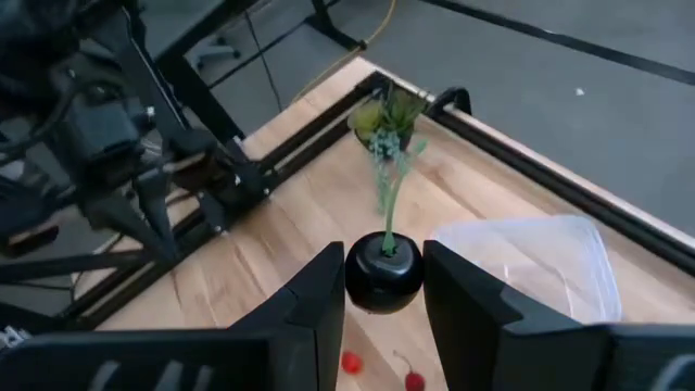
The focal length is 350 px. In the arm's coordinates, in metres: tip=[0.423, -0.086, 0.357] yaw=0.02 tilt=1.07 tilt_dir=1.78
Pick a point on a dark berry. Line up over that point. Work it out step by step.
Dark berry: at (382, 270)
Where the gripper would land: (388, 256)
Gap right in the image ≈ -0.001 m
Gap up in the image ≈ -0.006 m
Image right, in the arm's axes = (cos(yaw), sin(yaw)) = (cos(0.02), sin(0.02)) = (1.000, 0.020)
Image up, in the arm's axes = (-sin(yaw), cos(yaw)) = (-0.020, 1.000)
Move = gap right · image right + gap up · image up = -0.001 · (1.000, 0.020) + (-0.006) · (-0.020, 1.000) = (-0.001, -0.006) m
Goal = tip + move = (0.423, -0.086) + (-0.001, -0.006) = (0.422, -0.092) m
Length of the move = √((-0.001)² + (-0.006)²) = 0.006 m
Lined up already (within 0.02 m)? 0.006 < 0.02, so yes
